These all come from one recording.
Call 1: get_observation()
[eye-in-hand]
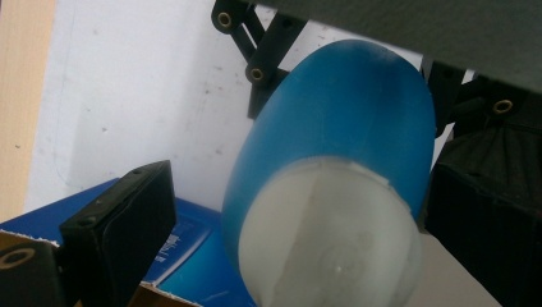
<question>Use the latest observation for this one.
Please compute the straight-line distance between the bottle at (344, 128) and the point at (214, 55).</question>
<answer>30.8 cm</answer>
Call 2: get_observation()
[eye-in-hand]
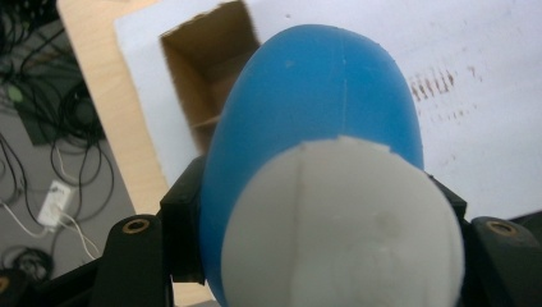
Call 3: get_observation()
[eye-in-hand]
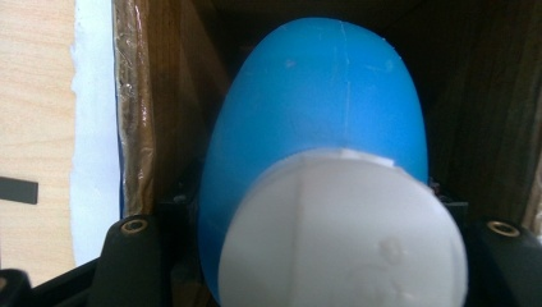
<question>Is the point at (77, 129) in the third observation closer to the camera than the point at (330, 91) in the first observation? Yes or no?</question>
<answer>no</answer>
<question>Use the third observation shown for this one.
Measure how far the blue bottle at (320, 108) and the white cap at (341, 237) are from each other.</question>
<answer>3.3 cm</answer>
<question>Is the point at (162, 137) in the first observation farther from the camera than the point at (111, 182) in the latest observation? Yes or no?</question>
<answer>yes</answer>
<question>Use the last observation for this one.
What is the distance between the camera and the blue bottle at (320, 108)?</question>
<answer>7.3 cm</answer>
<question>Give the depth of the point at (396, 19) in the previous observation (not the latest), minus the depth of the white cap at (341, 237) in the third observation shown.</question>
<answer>36.3 cm</answer>
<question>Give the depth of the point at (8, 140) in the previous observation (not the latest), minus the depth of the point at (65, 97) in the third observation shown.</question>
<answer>100.4 cm</answer>
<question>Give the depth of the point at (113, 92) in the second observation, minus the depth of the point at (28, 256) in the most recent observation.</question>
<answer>21.6 cm</answer>
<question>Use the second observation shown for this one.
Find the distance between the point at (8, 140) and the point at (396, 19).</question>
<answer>161.4 cm</answer>
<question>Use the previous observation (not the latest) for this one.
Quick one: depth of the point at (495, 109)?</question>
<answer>42.2 cm</answer>
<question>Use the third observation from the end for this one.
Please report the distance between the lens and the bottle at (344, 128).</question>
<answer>6.2 cm</answer>
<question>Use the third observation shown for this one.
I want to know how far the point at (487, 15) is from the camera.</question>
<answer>8.7 cm</answer>
